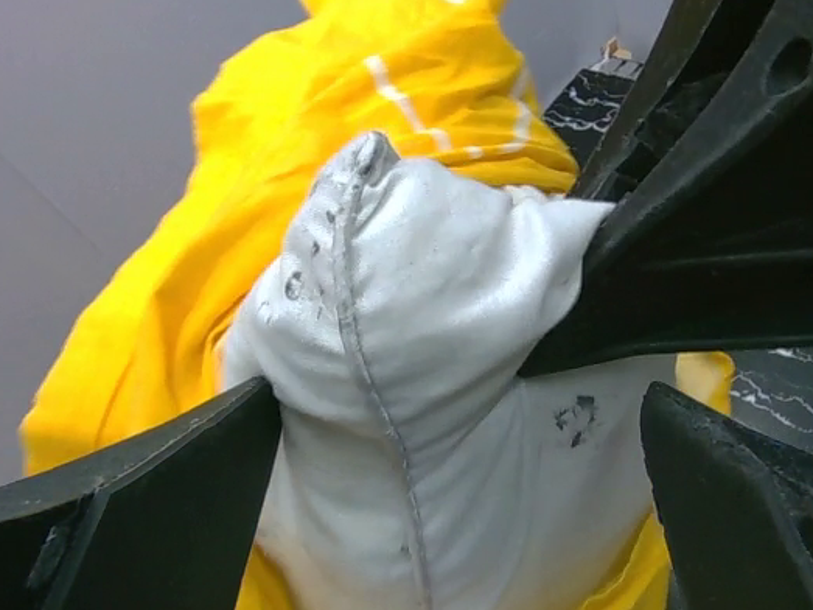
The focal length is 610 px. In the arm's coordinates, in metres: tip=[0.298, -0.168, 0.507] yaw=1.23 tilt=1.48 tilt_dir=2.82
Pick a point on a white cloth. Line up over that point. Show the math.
White cloth: pixel (456, 500)
Where the gripper would land: (457, 395)
Offset right in the image ≈ -0.001 m
Offset up in the image ≈ -0.024 m
Image right, in the arm's axes = (cos(yaw), sin(yaw)) = (cos(1.23), sin(1.23)) = (0.334, 0.942)
Image up, in the arm's axes = (-sin(yaw), cos(yaw)) = (-0.942, 0.334)
Move = offset right * image right + offset up * image up = -0.001 * (0.334, 0.942) + (-0.024) * (-0.942, 0.334) = (0.022, -0.009) m
Target = tip + move = (0.298, -0.168) + (0.022, -0.009) = (0.320, -0.177) m
Distance to move = sqrt(0.022^2 + (-0.009)^2) = 0.024 m
Lined up to begin with (within 0.02 m)? 0.024 >= 0.02, so no
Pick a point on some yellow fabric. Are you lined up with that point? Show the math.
Yellow fabric: pixel (362, 73)
Where the gripper would land: (457, 395)
Offset right in the image ≈ -0.034 m
Offset up in the image ≈ 0.129 m
Image right, in the arm's axes = (cos(yaw), sin(yaw)) = (cos(1.23), sin(1.23)) = (0.334, 0.942)
Image up, in the arm's axes = (-sin(yaw), cos(yaw)) = (-0.942, 0.334)
Move = offset right * image right + offset up * image up = -0.034 * (0.334, 0.942) + 0.129 * (-0.942, 0.334) = (-0.133, 0.011) m
Target = tip + move = (0.298, -0.168) + (-0.133, 0.011) = (0.165, -0.157) m
Distance to move = sqrt((-0.133)^2 + 0.011^2) = 0.133 m
Lined up (within 0.02 m)? 0.133 >= 0.02, so no
